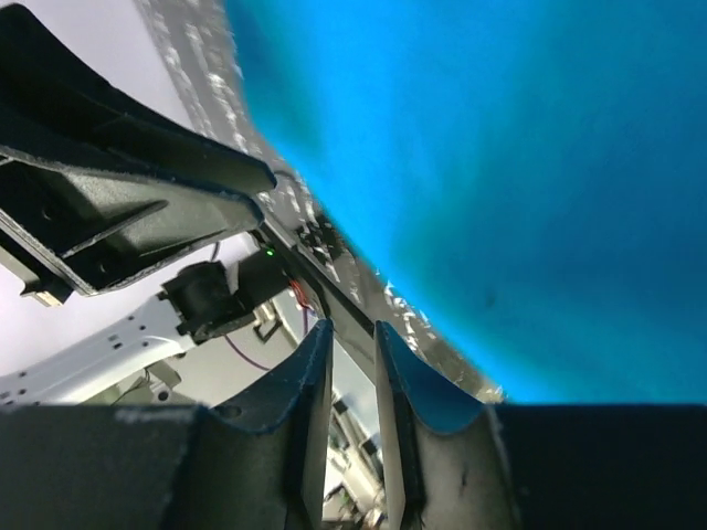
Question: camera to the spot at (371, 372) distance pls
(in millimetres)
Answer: About 491 mm.

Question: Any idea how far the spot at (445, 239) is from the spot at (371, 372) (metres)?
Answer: It comes to 0.371 m.

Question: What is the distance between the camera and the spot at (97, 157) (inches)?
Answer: I'd estimate 6.3 in.

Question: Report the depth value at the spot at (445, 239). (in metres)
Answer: Approximately 0.142 m.

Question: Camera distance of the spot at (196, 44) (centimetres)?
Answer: 39.0 cm.

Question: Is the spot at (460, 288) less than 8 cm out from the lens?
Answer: No

